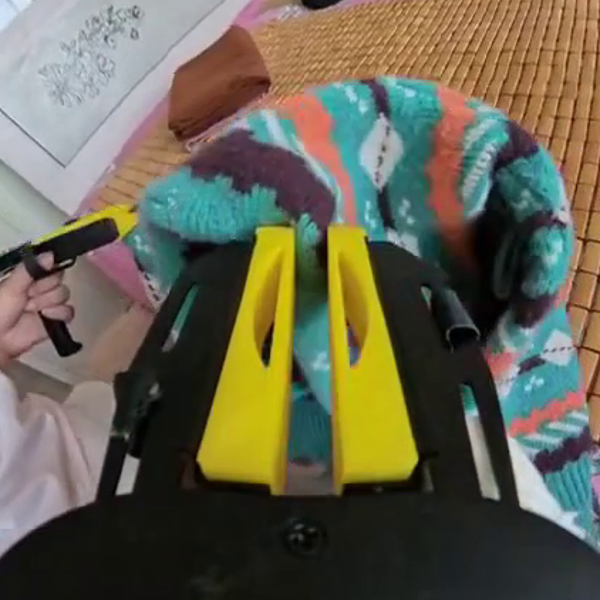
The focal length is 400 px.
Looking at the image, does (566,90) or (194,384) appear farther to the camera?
(566,90)

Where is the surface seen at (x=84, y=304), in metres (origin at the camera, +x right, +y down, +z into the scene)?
(-0.816, 0.043, 1.392)

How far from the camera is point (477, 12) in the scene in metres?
0.616

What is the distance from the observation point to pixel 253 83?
2.540 feet

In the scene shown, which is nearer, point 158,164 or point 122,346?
point 122,346

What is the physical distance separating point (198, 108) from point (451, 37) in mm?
563

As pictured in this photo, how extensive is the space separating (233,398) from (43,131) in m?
1.277

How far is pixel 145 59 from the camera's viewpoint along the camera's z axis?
42.58 inches

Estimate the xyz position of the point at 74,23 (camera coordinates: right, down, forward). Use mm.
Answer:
(-709, -813, 903)

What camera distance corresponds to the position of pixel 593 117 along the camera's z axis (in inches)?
15.99

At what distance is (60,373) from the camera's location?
1407 millimetres

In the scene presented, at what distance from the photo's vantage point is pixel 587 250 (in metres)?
0.353

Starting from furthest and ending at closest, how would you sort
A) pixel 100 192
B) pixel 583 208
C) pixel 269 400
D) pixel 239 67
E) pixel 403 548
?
pixel 100 192 → pixel 239 67 → pixel 583 208 → pixel 269 400 → pixel 403 548

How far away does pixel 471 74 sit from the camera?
0.551m

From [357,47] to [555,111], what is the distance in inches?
19.26

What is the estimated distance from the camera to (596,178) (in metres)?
0.379

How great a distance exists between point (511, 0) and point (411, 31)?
0.227m

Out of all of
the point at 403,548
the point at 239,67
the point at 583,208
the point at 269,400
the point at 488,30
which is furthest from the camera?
the point at 239,67

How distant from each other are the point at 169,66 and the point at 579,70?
3.965 ft

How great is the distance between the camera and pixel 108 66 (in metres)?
1.019

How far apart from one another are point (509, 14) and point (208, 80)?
26.73 inches

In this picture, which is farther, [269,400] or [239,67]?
[239,67]

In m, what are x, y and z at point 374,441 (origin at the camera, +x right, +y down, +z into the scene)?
(0.013, 0.025, 0.068)
